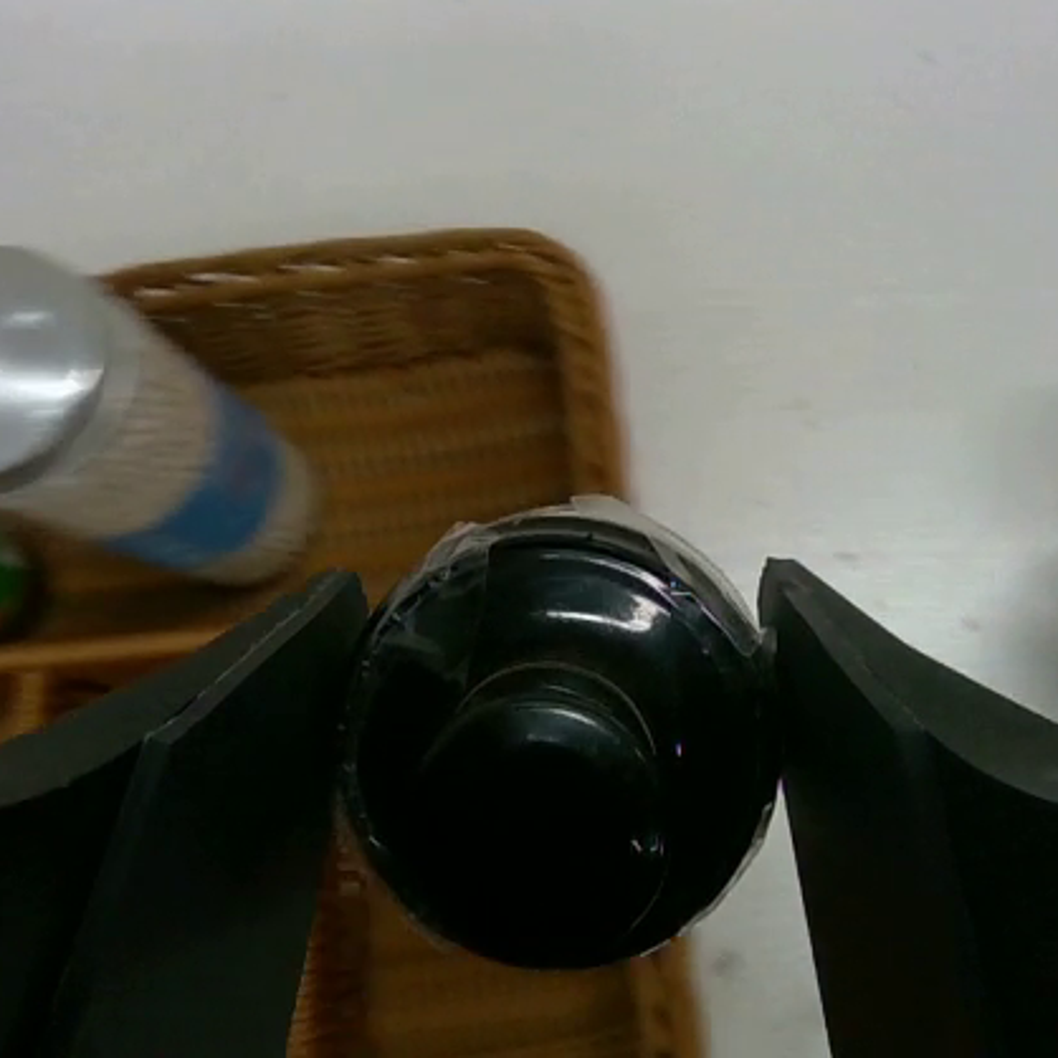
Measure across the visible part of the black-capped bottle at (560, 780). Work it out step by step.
Real span ≈ 6.2 cm
Edge pixels: (560, 504), (560, 968)
Apparent span = 968 − 504 = 464 px
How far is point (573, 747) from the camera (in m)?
0.112
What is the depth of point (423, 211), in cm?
41.0
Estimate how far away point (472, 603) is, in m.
0.133
